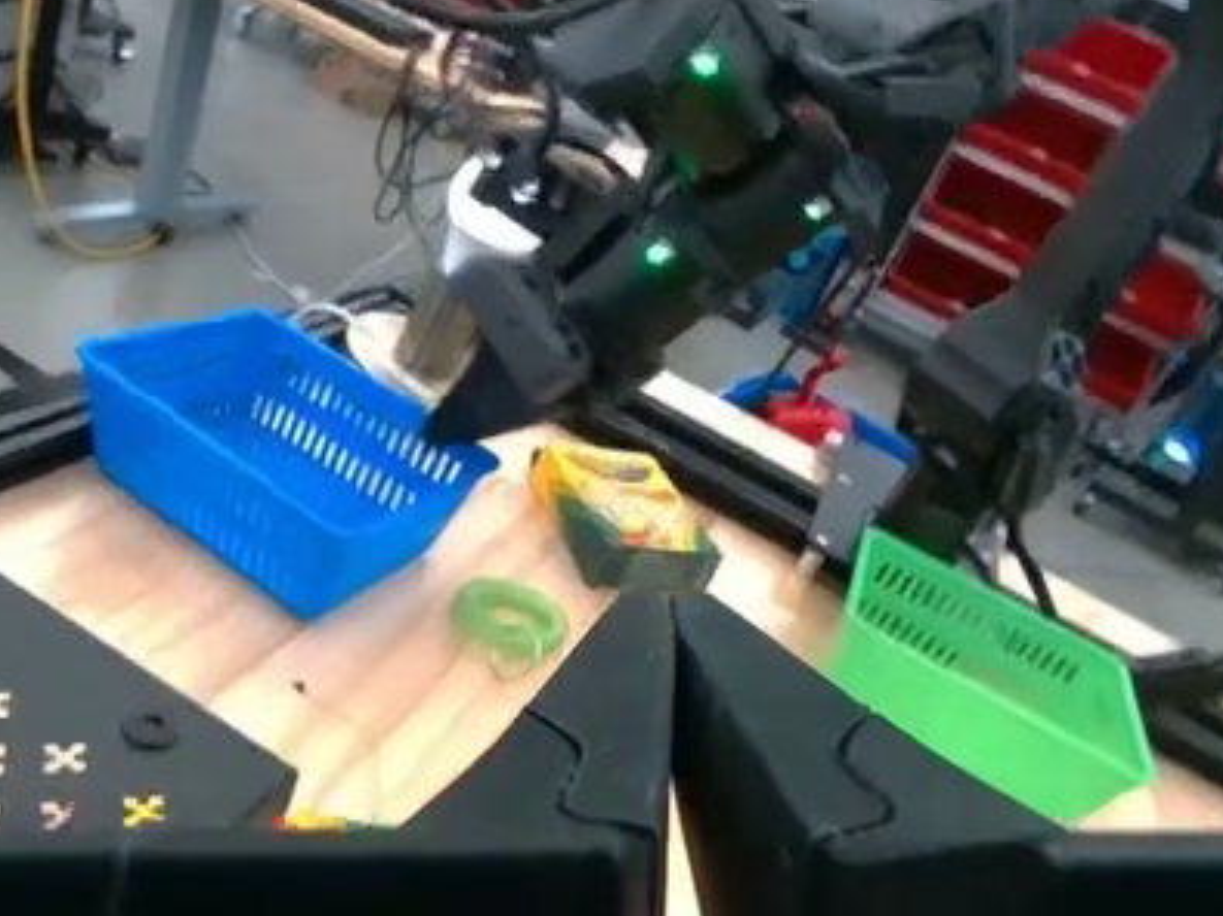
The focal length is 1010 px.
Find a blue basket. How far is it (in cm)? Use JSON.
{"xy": [236, 400], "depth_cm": 49.9}
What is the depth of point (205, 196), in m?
2.894
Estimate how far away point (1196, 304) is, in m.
3.708
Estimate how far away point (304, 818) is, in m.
0.323
